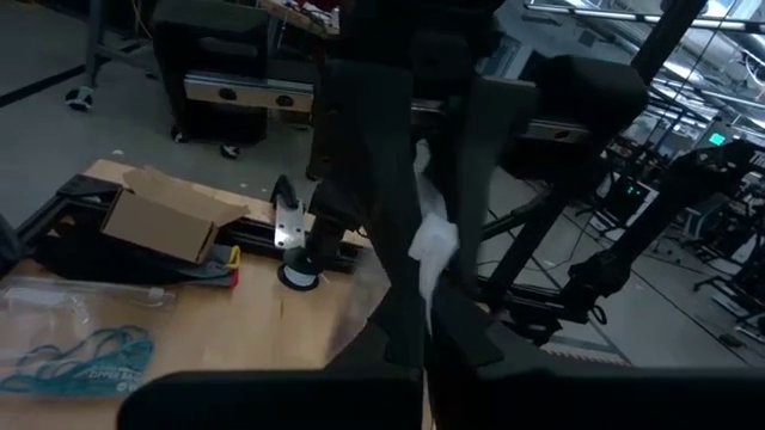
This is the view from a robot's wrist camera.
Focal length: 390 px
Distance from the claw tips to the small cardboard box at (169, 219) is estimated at 41 cm.
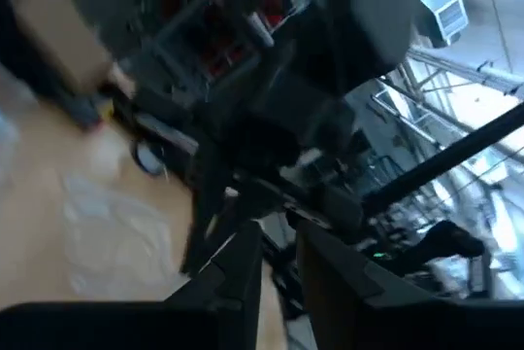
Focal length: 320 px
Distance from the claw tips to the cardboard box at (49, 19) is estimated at 39 cm.
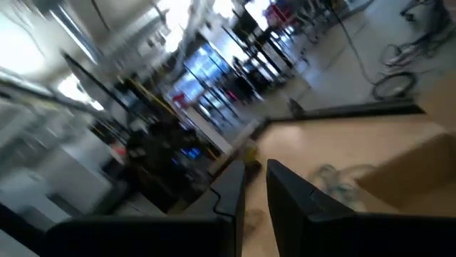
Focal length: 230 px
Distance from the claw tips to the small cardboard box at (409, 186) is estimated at 22 cm.
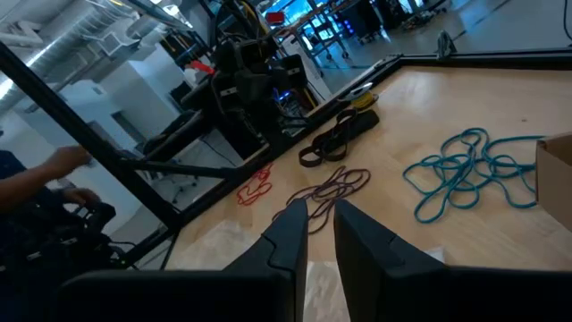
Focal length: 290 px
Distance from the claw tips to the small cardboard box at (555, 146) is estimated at 18 cm.
